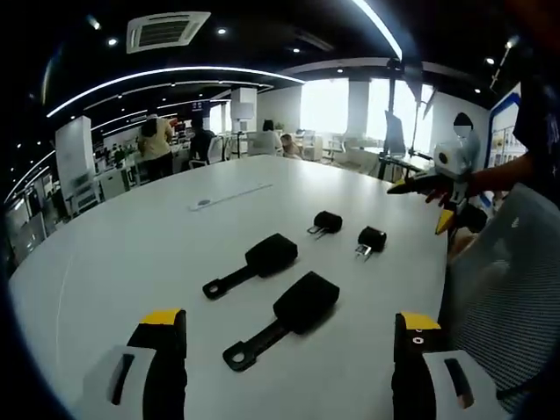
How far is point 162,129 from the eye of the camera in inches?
70.34

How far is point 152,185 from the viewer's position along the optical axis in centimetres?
71.5

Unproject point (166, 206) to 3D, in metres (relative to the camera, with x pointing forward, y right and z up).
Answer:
(0.492, -0.346, 0.015)

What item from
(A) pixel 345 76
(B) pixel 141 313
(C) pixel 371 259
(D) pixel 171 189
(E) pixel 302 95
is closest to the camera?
(B) pixel 141 313

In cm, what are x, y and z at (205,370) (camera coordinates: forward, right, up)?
(12.8, -8.2, -16.4)

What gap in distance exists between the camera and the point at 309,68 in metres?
3.771

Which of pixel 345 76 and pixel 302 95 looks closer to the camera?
pixel 345 76

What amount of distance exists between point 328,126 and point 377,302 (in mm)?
4748

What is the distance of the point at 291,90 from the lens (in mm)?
4683

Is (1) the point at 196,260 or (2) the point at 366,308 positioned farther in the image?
(1) the point at 196,260

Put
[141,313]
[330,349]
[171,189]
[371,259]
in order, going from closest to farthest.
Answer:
1. [330,349]
2. [141,313]
3. [371,259]
4. [171,189]

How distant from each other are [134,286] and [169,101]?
6.729 m

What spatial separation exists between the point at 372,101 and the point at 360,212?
13.862 ft

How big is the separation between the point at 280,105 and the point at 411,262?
5.794 metres

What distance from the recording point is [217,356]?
146mm

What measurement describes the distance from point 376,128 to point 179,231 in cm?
426.8

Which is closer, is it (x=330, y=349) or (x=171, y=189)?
(x=330, y=349)

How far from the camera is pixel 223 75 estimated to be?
4005mm

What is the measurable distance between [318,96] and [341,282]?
5129 mm

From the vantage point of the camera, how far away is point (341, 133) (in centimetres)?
405.0

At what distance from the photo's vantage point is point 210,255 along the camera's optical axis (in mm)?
302

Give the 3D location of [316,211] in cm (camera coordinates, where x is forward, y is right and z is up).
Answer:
(44.5, 8.9, -0.3)

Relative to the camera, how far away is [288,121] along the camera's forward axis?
500.7 cm
